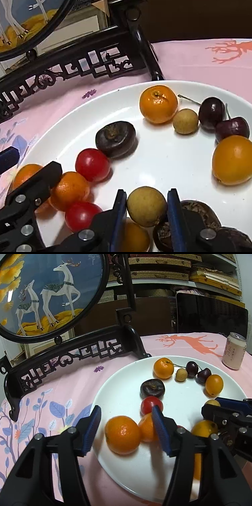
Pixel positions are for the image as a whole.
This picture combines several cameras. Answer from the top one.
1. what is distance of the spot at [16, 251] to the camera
6.3 cm from the camera.
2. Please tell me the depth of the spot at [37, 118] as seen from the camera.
The spot at [37, 118] sits about 34.0 cm away.
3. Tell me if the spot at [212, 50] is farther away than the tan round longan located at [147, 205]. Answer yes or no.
yes
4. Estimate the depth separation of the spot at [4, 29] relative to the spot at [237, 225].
15.2 cm, approximately.
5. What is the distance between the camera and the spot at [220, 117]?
17.2 cm or so.
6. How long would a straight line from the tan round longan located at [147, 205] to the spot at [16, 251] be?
Approximately 7.2 cm.
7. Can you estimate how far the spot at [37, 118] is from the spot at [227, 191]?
I get 31.5 cm.
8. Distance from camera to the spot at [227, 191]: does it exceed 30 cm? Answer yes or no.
no
